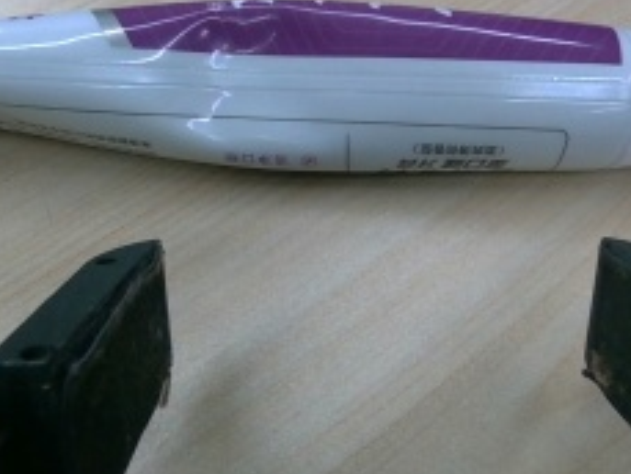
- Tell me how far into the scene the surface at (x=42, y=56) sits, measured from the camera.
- The depth at the surface at (x=42, y=56) is 12.3 cm.
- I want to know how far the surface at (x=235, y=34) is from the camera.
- The surface at (x=235, y=34) sits 12.4 cm from the camera.
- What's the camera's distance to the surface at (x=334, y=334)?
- Judging by eye, the surface at (x=334, y=334) is 12.3 cm from the camera.
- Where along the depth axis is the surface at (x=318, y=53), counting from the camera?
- The surface at (x=318, y=53) appears at a camera distance of 12.3 cm.
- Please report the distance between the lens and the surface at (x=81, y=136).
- The camera is separated from the surface at (x=81, y=136) by 13.3 cm.
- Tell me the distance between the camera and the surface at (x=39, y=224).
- Along the camera's viewing axis, the surface at (x=39, y=224) is 14.0 cm out.
